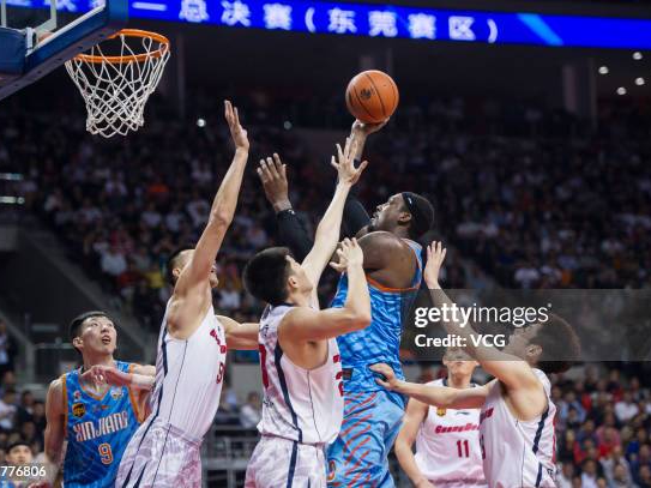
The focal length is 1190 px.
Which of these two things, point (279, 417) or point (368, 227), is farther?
point (368, 227)

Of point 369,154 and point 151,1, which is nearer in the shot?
point 151,1

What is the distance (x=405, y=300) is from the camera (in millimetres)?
6270

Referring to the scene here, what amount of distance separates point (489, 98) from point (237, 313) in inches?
644

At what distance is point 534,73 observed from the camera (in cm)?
2750

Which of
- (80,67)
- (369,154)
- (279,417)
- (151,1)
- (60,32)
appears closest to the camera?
(279,417)

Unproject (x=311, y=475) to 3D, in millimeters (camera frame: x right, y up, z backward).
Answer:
(-62, -996, -5130)

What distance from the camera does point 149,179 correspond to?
63.8 feet

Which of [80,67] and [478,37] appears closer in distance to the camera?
[80,67]

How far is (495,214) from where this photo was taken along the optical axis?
21758 mm

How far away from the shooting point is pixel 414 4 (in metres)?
21.8

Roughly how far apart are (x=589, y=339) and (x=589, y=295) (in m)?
0.80

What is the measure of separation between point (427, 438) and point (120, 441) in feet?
7.25

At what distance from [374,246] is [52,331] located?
1068 centimetres

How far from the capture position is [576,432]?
14805 millimetres

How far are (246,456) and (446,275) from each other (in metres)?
6.49

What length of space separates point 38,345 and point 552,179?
39.7 feet

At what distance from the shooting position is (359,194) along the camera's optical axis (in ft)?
72.7

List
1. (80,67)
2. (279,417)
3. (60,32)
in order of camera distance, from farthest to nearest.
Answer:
(80,67) > (60,32) > (279,417)

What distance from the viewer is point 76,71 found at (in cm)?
862

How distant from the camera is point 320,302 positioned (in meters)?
16.0

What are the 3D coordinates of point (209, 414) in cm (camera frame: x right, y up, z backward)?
(-53, -78, -548)

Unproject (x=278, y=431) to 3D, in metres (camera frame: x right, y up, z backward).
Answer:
(-0.20, -0.82, -5.20)
